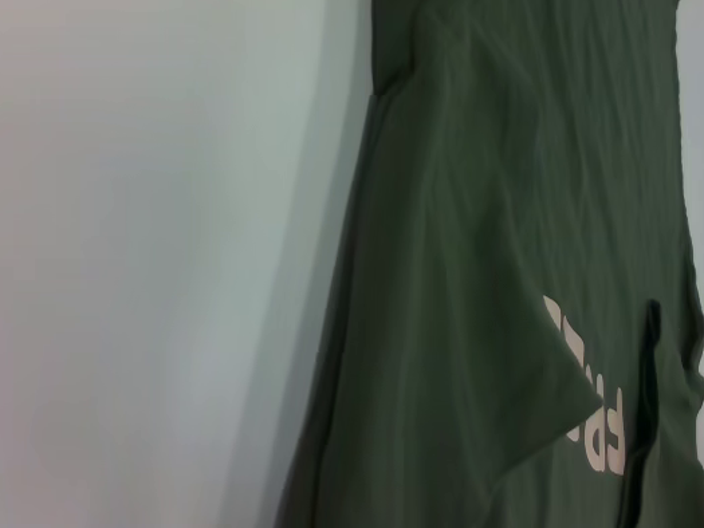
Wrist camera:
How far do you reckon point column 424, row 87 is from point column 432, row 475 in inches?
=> 4.4 in
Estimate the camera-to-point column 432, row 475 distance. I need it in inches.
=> 8.9 in
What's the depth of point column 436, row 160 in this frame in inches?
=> 9.9 in
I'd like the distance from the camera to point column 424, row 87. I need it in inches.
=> 9.7 in
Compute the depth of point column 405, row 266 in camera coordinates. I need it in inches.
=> 8.9 in
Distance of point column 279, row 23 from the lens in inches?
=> 8.3 in
